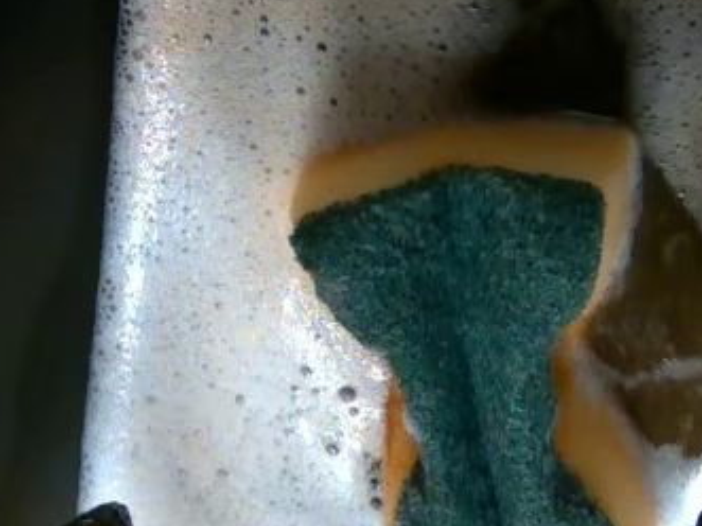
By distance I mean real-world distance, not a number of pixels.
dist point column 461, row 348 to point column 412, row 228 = 0.019 m.
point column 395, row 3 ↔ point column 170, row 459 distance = 0.112 m.
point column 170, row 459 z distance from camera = 0.163 m.
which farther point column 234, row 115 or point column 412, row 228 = Point column 234, row 115.
